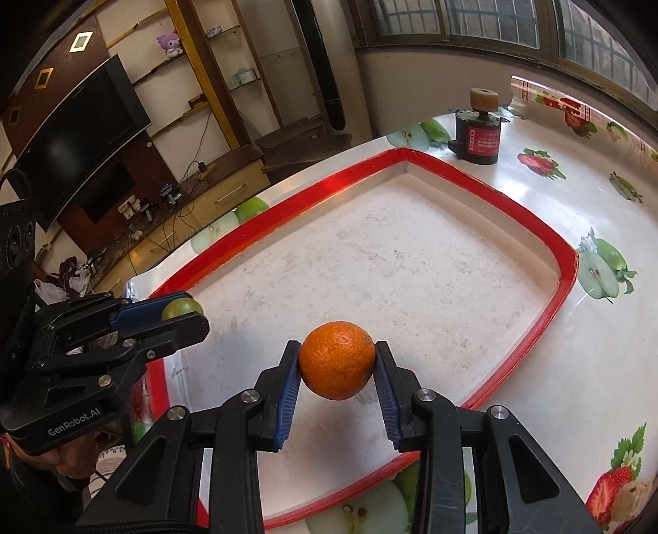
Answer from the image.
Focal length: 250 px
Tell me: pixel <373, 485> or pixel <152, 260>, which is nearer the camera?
pixel <373, 485>
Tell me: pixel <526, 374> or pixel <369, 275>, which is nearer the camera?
pixel <526, 374>
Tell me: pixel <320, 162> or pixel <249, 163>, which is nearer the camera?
pixel <320, 162>
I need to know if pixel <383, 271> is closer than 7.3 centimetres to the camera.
no
